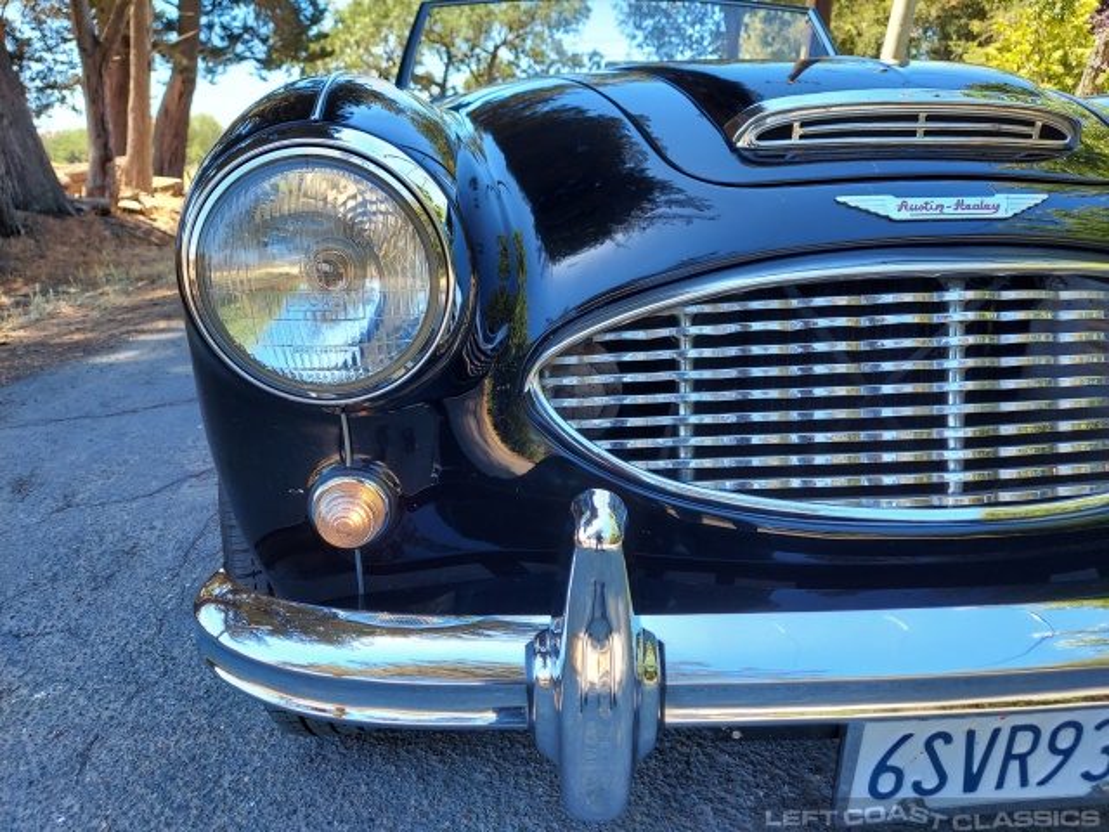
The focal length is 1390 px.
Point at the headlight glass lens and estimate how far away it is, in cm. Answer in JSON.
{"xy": [319, 276], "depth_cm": 97.5}
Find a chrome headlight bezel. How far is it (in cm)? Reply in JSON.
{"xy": [380, 175], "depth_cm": 95.8}
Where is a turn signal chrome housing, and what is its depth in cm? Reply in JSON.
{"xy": [352, 505], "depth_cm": 99.5}
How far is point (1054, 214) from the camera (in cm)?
101.7
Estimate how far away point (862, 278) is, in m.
0.986
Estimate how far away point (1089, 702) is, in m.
0.917
